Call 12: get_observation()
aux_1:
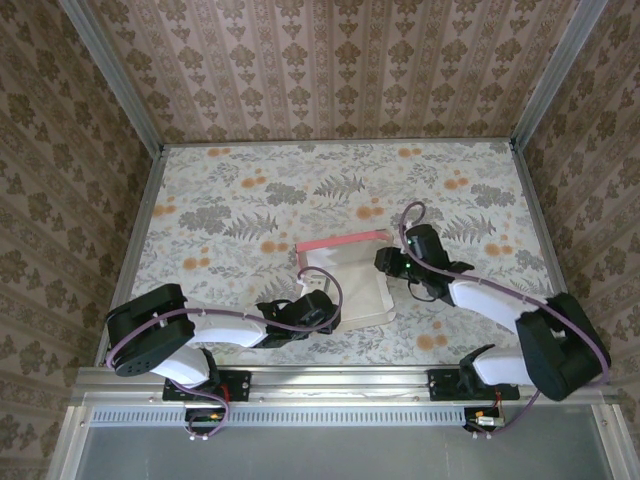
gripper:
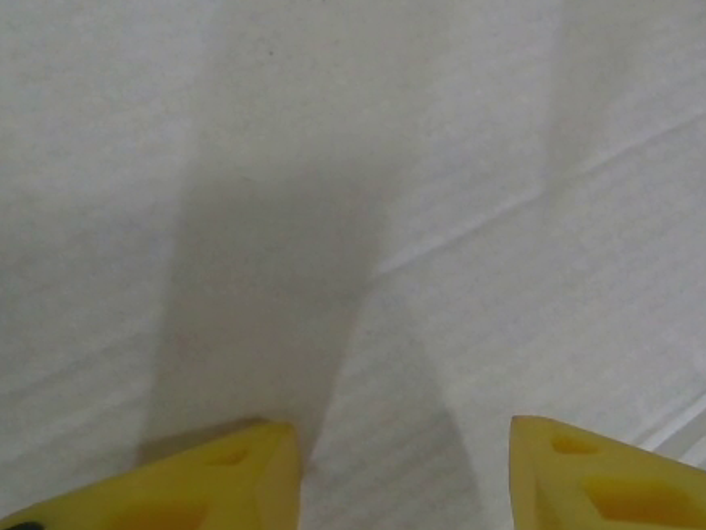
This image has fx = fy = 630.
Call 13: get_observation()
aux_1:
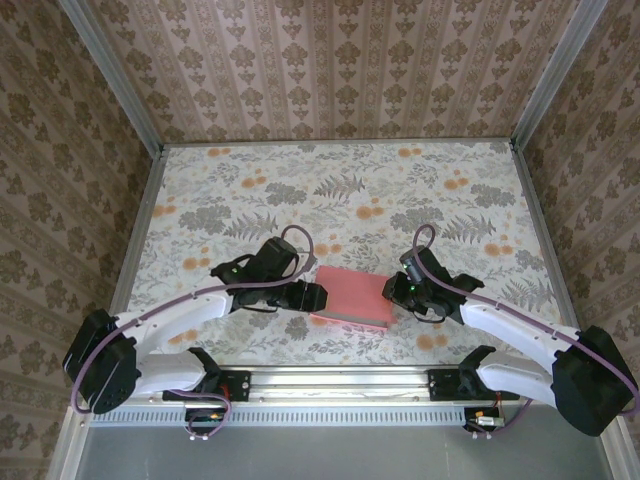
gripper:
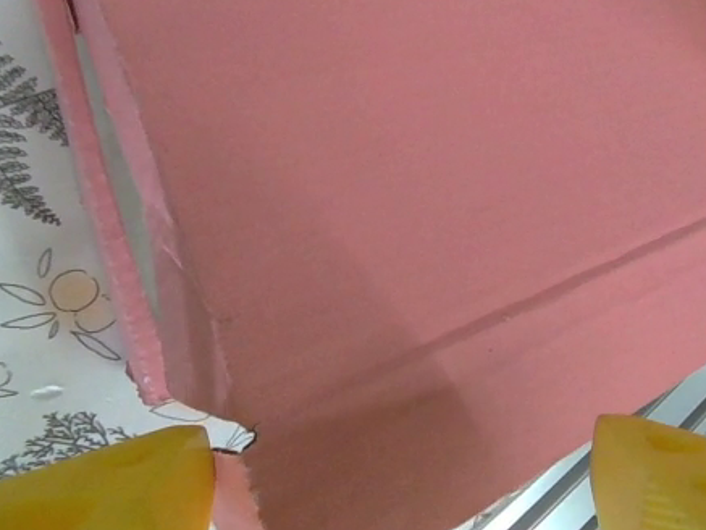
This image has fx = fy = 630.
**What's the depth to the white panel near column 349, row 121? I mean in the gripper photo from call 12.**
approx. 10.8 centimetres

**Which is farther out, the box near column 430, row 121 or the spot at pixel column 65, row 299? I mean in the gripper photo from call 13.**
the spot at pixel column 65, row 299

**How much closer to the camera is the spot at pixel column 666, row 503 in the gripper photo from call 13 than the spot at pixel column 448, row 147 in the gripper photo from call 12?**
4.4 centimetres

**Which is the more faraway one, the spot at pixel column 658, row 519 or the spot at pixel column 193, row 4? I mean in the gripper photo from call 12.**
the spot at pixel column 193, row 4

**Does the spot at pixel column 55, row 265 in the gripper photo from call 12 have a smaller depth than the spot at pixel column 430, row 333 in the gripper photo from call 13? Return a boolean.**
true

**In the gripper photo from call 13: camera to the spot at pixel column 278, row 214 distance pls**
approx. 11.0 centimetres

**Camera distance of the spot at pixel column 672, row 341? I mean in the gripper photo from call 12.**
approx. 12.5 centimetres

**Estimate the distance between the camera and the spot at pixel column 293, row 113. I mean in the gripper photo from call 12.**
approx. 10.5 centimetres

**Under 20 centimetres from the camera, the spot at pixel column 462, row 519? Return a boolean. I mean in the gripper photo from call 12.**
true

